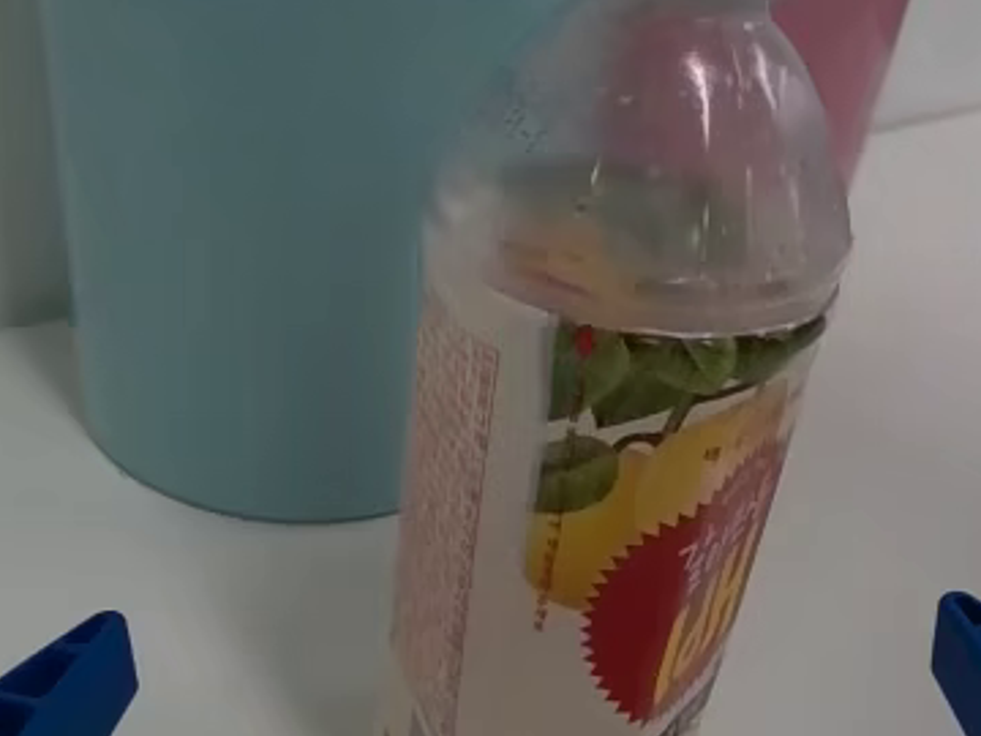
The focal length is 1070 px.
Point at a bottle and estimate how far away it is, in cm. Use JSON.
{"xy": [630, 282], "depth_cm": 14.8}
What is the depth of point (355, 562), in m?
0.302
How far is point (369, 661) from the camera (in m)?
0.272
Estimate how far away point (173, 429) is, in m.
0.300
